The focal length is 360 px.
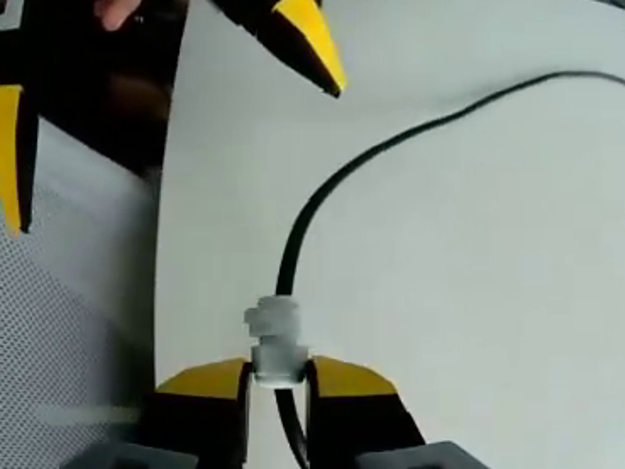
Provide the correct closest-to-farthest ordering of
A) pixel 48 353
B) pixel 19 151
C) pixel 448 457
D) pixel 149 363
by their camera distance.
1. pixel 448 457
2. pixel 19 151
3. pixel 48 353
4. pixel 149 363

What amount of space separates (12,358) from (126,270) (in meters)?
0.122

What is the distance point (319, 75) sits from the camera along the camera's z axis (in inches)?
5.66

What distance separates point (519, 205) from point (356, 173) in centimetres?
13.9

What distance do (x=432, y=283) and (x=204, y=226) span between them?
16.8cm

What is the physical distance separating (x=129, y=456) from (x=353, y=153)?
0.258m

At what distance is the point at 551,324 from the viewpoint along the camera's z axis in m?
0.221

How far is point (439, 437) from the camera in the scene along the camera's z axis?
196 mm

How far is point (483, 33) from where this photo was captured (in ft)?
1.130

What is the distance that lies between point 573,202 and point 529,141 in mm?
70

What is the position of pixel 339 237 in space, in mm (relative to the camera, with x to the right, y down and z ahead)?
(19, 3, 251)

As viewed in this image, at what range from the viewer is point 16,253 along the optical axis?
0.189 meters

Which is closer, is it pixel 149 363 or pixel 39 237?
pixel 39 237

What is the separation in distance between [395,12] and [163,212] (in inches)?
13.34

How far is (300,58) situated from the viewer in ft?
0.461

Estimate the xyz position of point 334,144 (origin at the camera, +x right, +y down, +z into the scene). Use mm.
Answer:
(18, -71, 281)

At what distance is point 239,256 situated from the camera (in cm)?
24.5

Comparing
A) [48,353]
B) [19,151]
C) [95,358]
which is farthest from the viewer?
[95,358]

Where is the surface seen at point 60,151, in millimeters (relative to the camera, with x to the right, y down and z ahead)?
(-192, -59, 219)

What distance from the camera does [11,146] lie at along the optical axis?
0.253 ft

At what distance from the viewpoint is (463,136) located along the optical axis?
0.284m
